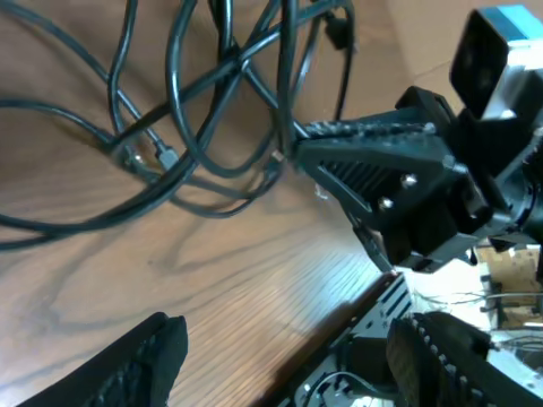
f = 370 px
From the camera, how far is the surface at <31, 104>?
Looks like 10.3 inches.
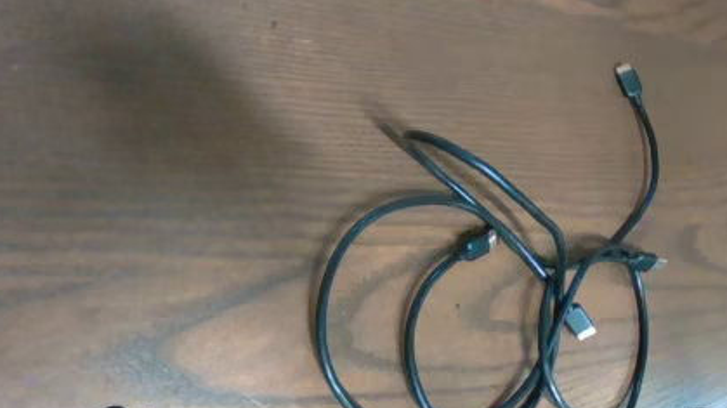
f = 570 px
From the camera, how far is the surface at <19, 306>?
Looks like 9.6 inches.
